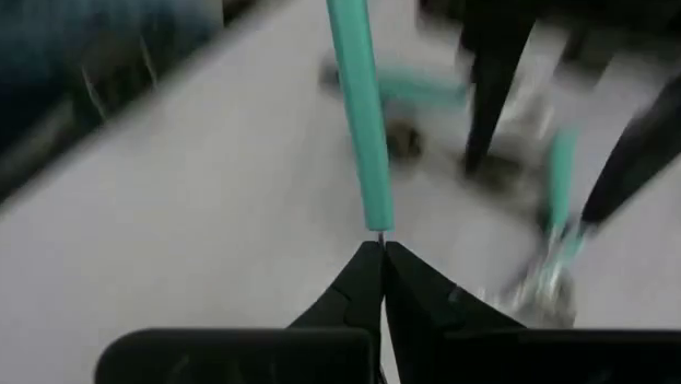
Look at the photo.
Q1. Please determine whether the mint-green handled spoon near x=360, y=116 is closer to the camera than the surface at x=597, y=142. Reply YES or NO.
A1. YES

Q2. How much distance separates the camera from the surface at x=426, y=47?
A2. about 33.7 centimetres

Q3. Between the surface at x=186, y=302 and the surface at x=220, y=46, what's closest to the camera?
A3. the surface at x=186, y=302

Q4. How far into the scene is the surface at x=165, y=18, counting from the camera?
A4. about 24.7 centimetres

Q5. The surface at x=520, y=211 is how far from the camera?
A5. about 27.9 centimetres

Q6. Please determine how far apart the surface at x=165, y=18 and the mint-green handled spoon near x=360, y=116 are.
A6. about 21.8 centimetres

